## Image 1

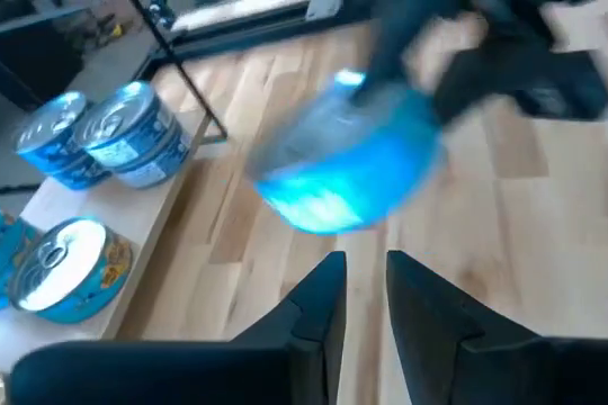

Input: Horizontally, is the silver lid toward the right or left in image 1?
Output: left
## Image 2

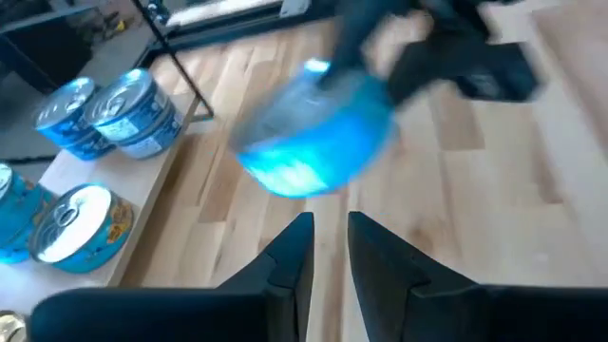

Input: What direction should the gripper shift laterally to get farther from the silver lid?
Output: right
